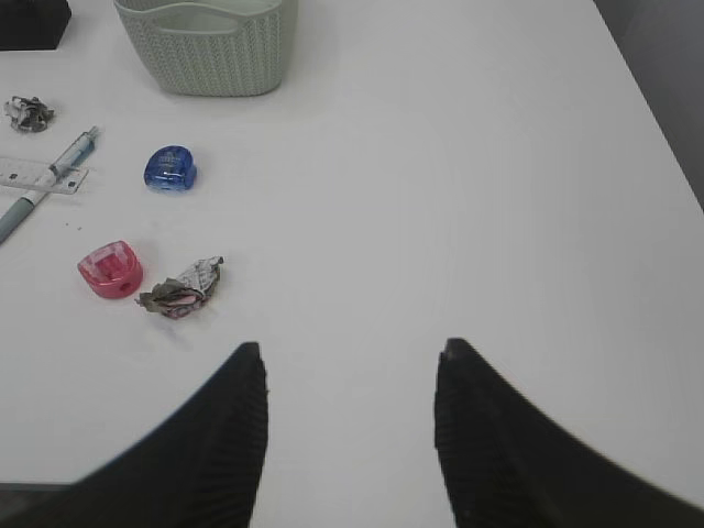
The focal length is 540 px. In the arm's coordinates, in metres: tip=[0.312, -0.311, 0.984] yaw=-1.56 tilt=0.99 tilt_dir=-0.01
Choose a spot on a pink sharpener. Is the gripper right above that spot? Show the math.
Pink sharpener: at (111, 270)
Going straight down, the gripper lands at: (331, 499)
Error right in the picture ≈ -0.156 m
Error up in the picture ≈ 0.150 m
Picture right, in the arm's axes = (cos(yaw), sin(yaw)) = (cos(-1.56), sin(-1.56)) = (0.011, -1.000)
Picture up, in the arm's axes = (-sin(yaw), cos(yaw)) = (1.000, 0.011)
Move = error right × picture right + error up × picture up = -0.156 × (0.011, -1.000) + 0.150 × (1.000, 0.011) = (0.148, 0.158) m
Target = tip + move = (0.312, -0.311) + (0.148, 0.158) = (0.460, -0.153) m
Length of the move = √(0.148² + 0.158²) = 0.216 m
Lined up (within 0.02 m)? 0.216 ≥ 0.02, so no
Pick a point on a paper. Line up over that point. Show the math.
Paper: at (177, 297)
Going straight down, the gripper lands at: (331, 499)
Error right in the picture ≈ -0.105 m
Error up in the picture ≈ 0.124 m
Picture right, in the arm's axes = (cos(yaw), sin(yaw)) = (cos(-1.56), sin(-1.56)) = (0.011, -1.000)
Picture up, in the arm's axes = (-sin(yaw), cos(yaw)) = (1.000, 0.011)
Move = error right × picture right + error up × picture up = -0.105 × (0.011, -1.000) + 0.124 × (1.000, 0.011) = (0.123, 0.106) m
Target = tip + move = (0.312, -0.311) + (0.123, 0.106) = (0.435, -0.205) m
Length of the move = √(0.123² + 0.106²) = 0.162 m
Lined up already (within 0.02 m)? 0.162 ≥ 0.02, so no
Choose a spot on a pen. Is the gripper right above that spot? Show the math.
Pen: at (81, 147)
Going straight down, the gripper lands at: (331, 499)
Error right in the picture ≈ -0.217 m
Error up in the picture ≈ 0.282 m
Picture right, in the arm's axes = (cos(yaw), sin(yaw)) = (cos(-1.56), sin(-1.56)) = (0.011, -1.000)
Picture up, in the arm's axes = (-sin(yaw), cos(yaw)) = (1.000, 0.011)
Move = error right × picture right + error up × picture up = -0.217 × (0.011, -1.000) + 0.282 × (1.000, 0.011) = (0.280, 0.220) m
Target = tip + move = (0.312, -0.311) + (0.280, 0.220) = (0.592, -0.091) m
Length of the move = √(0.280² + 0.220²) = 0.356 m
Lined up (within 0.02 m)? 0.356 ≥ 0.02, so no
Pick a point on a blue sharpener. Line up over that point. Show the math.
Blue sharpener: at (169, 171)
Going straight down, the gripper lands at: (331, 499)
Error right in the picture ≈ -0.133 m
Error up in the picture ≈ 0.246 m
Picture right, in the arm's axes = (cos(yaw), sin(yaw)) = (cos(-1.56), sin(-1.56)) = (0.011, -1.000)
Picture up, in the arm's axes = (-sin(yaw), cos(yaw)) = (1.000, 0.011)
Move = error right × picture right + error up × picture up = -0.133 × (0.011, -1.000) + 0.246 × (1.000, 0.011) = (0.245, 0.136) m
Target = tip + move = (0.312, -0.311) + (0.245, 0.136) = (0.557, -0.175) m
Length of the move = √(0.245² + 0.136²) = 0.280 m
Lined up already (within 0.02 m)? 0.280 ≥ 0.02, so no
